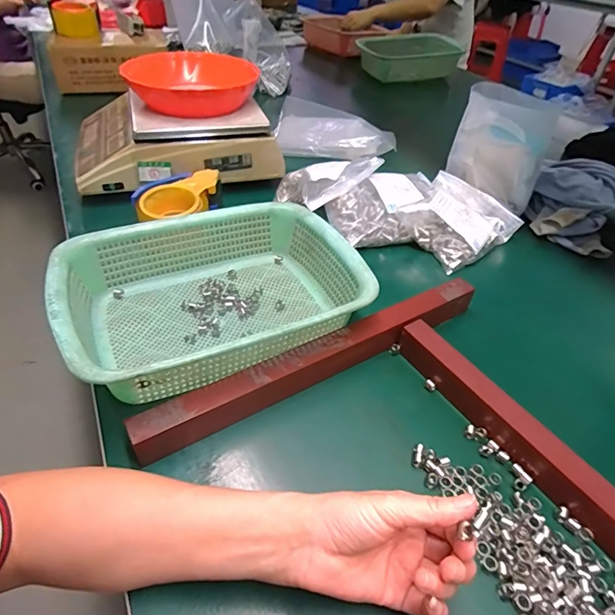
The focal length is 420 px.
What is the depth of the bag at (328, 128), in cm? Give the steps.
Edge pixels: (279, 119), (395, 150)
True size: about 24.5 cm
Apparent size = sqrt((395 - 279)^2 + (150 - 119)^2) = 120 px
Depth = focal length * true size / apparent size = 420 * 24.5 / 120 = 85.8 cm
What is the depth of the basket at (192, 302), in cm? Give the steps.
Edge pixels: (53, 336), (357, 251)
True size: about 33.6 cm
Apparent size = sqrt((357 - 53)^2 + (336 - 251)^2) = 316 px
Depth = focal length * true size / apparent size = 420 * 33.6 / 316 = 44.7 cm
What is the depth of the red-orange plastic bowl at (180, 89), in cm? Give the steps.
Edge pixels: (119, 73), (260, 73)
True size: about 23.3 cm
Apparent size = 260 - 119 = 141 px
Depth = focal length * true size / apparent size = 420 * 23.3 / 141 = 69.4 cm
